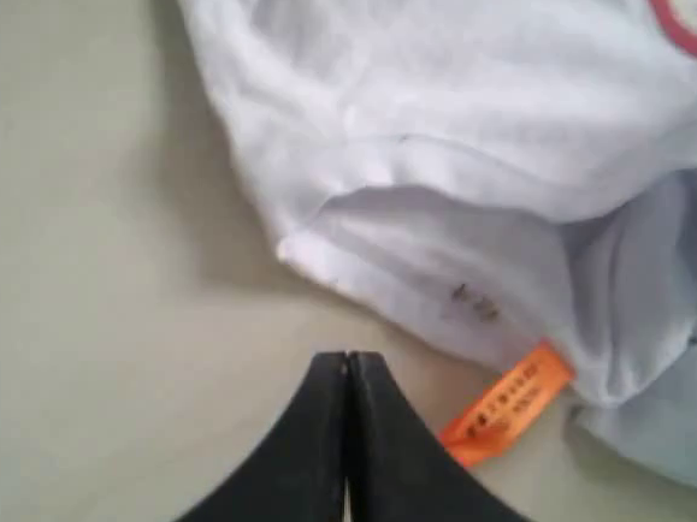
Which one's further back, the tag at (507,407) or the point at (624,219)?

point at (624,219)

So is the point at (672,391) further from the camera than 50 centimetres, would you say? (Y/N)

N

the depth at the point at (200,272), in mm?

185

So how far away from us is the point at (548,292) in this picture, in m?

0.197

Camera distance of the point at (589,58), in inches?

9.3

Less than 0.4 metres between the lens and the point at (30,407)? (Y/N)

Y

